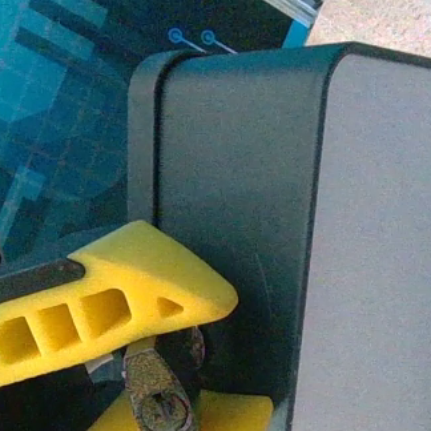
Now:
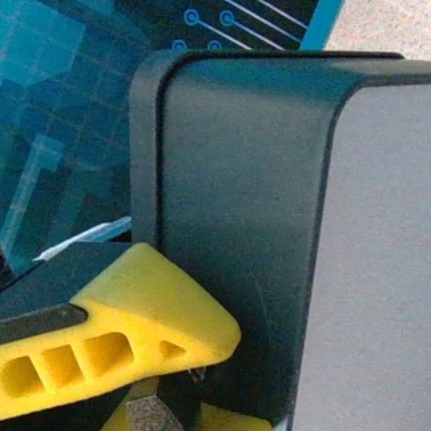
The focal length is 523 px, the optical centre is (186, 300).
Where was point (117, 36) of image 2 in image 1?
[95, 78]
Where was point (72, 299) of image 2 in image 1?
moved
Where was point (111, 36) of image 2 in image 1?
[89, 78]
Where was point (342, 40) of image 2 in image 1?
hidden
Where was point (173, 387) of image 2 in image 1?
moved
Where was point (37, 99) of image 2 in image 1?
[20, 134]
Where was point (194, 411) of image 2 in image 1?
moved
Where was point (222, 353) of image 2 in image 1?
moved
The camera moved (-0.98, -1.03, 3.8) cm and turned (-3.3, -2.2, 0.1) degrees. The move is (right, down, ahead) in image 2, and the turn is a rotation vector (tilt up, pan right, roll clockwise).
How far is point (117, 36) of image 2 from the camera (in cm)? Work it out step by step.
In image 1: (95, 78)
Lens distortion: small
Corrected for the turn = (95, 78) rotated by (3.3, 2.2, -0.1) degrees = (113, 43)
Disparity in y = 43 − 36 = 7 px, too small to triangulate
Depth by eye ≈ 58.9 cm
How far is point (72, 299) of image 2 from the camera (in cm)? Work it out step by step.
In image 1: it moved, so can't triangulate
Depth by eye ≈ 11.4 cm
